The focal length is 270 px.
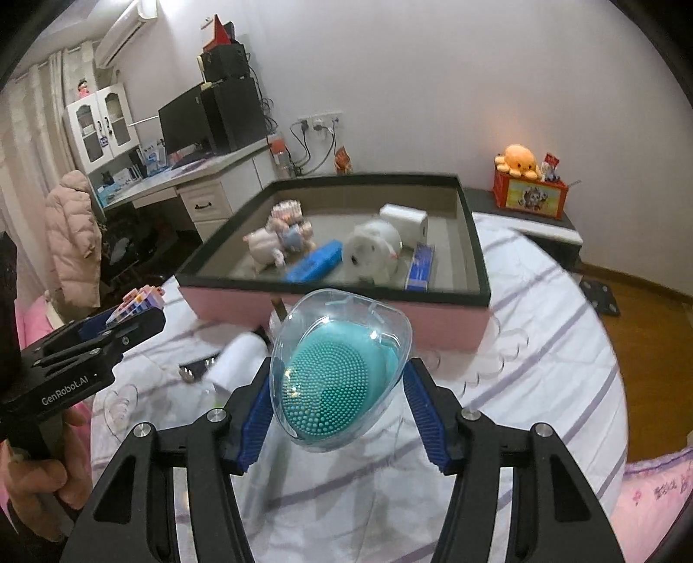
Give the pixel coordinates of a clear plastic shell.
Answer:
(338, 373)

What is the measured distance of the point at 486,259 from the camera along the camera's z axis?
256 mm

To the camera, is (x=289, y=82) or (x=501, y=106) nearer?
(x=501, y=106)

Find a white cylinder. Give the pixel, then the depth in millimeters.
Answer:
[238, 360], 167 millimeters

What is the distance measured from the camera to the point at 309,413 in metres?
0.09

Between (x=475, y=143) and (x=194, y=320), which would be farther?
(x=475, y=143)

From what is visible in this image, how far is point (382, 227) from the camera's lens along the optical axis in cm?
24.4

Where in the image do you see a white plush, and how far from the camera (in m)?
[373,251], 0.225 m

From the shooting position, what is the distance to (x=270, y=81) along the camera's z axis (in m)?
1.02

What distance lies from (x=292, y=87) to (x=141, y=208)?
1337mm

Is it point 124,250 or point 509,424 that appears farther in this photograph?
point 124,250

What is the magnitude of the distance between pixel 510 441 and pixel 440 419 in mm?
25

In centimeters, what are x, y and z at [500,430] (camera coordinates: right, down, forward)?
(5.0, 4.2, 6.6)

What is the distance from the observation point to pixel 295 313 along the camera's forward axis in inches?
4.64

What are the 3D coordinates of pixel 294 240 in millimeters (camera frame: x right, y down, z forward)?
(-51, -63, 287)

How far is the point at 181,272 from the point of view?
9.30 inches

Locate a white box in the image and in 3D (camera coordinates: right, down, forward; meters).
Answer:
(403, 219), at (0.065, -0.081, 0.265)

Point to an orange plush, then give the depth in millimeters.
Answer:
(518, 160), 777 millimeters

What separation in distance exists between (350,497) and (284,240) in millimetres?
253

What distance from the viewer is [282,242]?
11.36 inches

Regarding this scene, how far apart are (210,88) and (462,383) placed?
136.3 centimetres

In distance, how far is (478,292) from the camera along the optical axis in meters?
0.15
